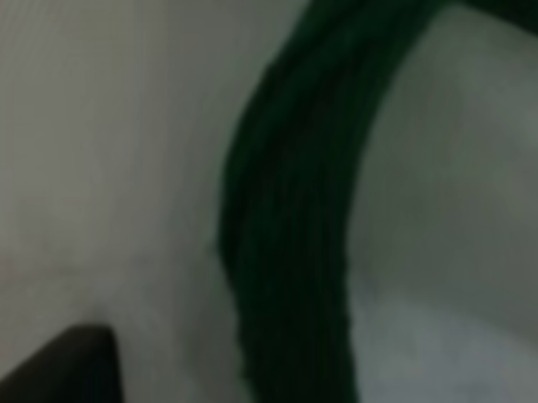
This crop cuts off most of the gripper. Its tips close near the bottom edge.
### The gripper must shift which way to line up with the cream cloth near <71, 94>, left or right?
left

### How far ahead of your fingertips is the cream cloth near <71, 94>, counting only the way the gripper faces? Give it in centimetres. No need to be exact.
2 centimetres

